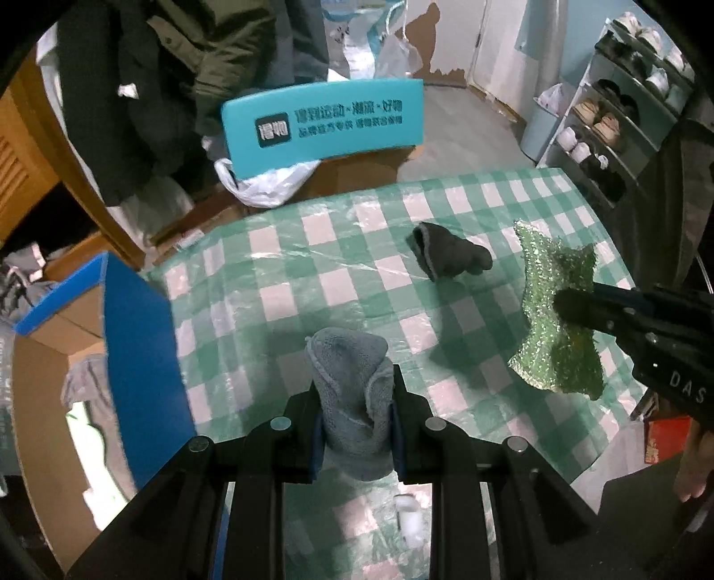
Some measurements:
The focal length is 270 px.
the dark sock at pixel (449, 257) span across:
54 millimetres
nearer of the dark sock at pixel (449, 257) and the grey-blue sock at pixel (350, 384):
The grey-blue sock
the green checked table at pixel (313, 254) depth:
278 millimetres
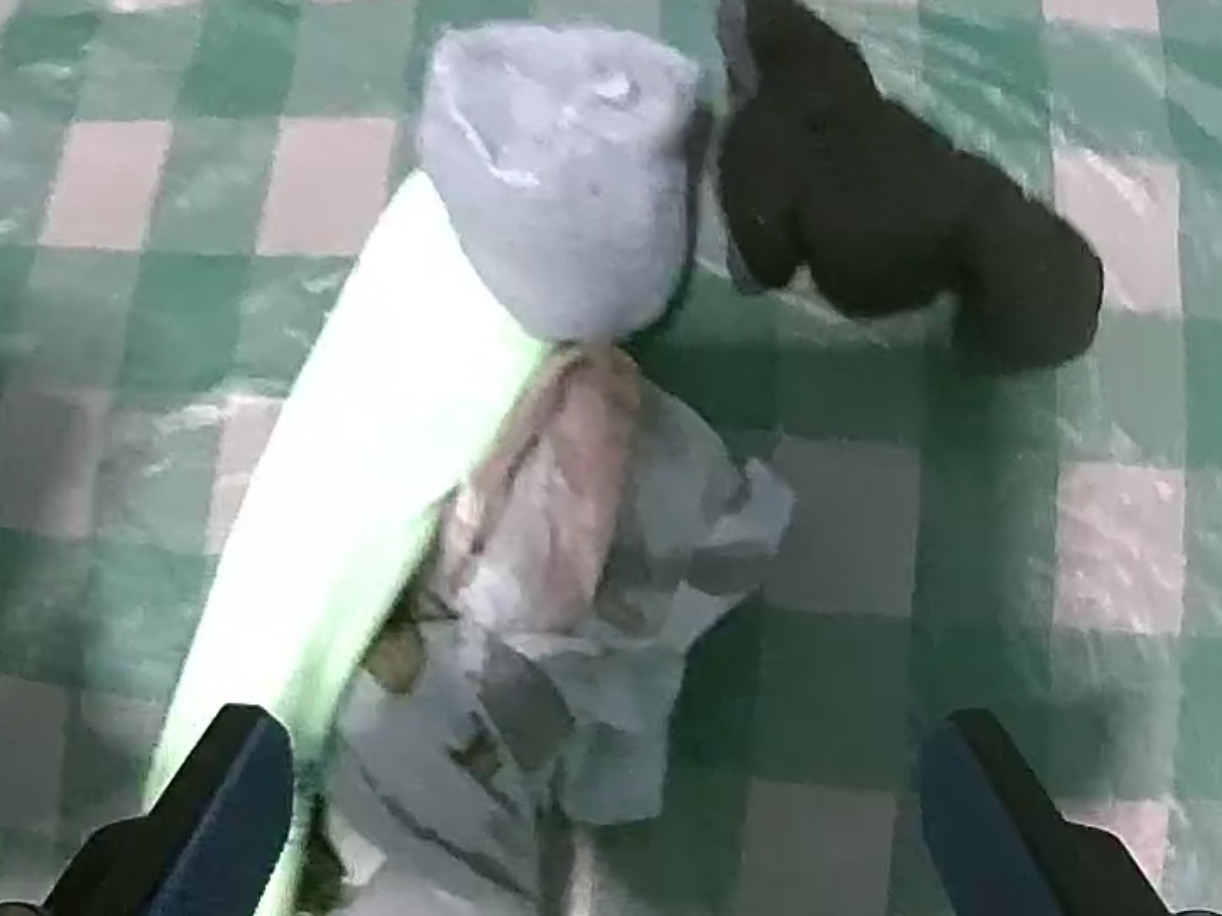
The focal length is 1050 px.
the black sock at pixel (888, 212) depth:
182 millimetres
